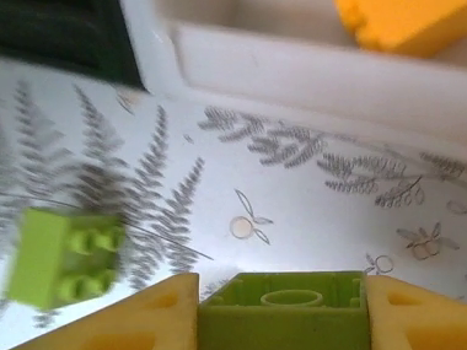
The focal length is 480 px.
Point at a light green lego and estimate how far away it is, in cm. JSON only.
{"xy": [66, 258], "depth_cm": 16.2}
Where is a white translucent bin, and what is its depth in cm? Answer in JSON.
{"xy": [227, 35], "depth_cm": 14.2}
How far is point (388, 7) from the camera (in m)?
0.142
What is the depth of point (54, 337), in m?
0.069
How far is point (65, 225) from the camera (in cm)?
16.1
